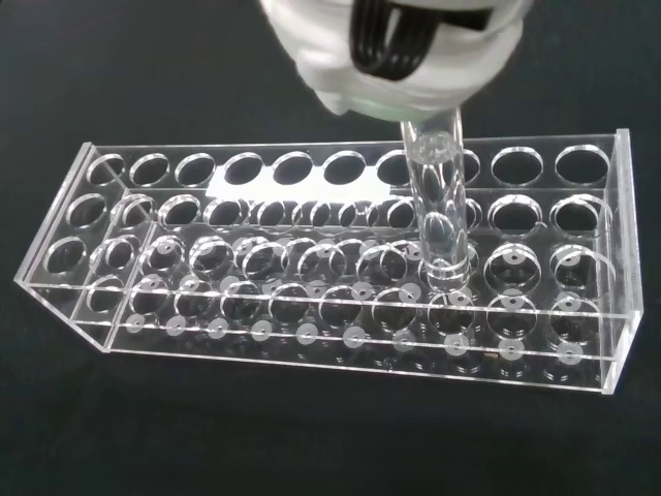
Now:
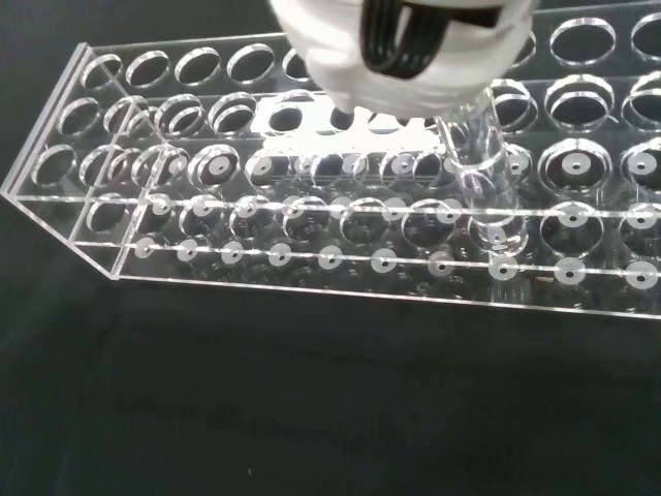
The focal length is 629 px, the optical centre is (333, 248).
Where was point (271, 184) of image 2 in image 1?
[256, 270]
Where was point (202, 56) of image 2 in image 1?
[199, 160]
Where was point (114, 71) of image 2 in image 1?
[117, 170]
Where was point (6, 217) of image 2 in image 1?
[2, 292]
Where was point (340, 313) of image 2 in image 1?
[315, 384]
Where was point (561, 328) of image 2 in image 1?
[505, 398]
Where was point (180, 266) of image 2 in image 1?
[169, 340]
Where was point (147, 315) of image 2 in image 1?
[138, 386]
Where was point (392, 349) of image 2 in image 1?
[362, 417]
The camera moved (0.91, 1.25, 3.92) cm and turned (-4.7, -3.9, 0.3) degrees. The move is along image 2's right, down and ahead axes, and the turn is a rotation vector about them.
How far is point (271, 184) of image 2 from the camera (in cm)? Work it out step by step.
In image 1: (256, 270)
Lens distortion: small
Corrected for the turn = (256, 270) rotated by (4.7, 3.9, -0.3) degrees = (299, 219)
Disparity in y = 219 - 184 = 35 px
Pixels from centre = 219 - 248 = -29 px
Depth = (focal length * move down - pixels from centre * move ahead) / disparity = (629 * 1.25 - (-29) * 3.92) / 35 = (786.25 - (-113.68)) / 35 = 899.93 / 35 = 25.7 cm
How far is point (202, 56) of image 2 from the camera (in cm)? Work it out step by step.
In image 1: (199, 160)
Lens distortion: small
Corrected for the turn = (199, 160) rotated by (4.7, 3.9, -0.3) degrees = (241, 109)
Disparity in y = 109 - 56 = 53 px
Pixels from centre = 109 - 248 = -139 px
Depth = (focal length * move down - pixels from centre * move ahead) / disparity = (629 * 1.25 - (-139) * 3.92) / 53 = (786.25 - (-544.88)) / 53 = 1331.13 / 53 = 25.1 cm
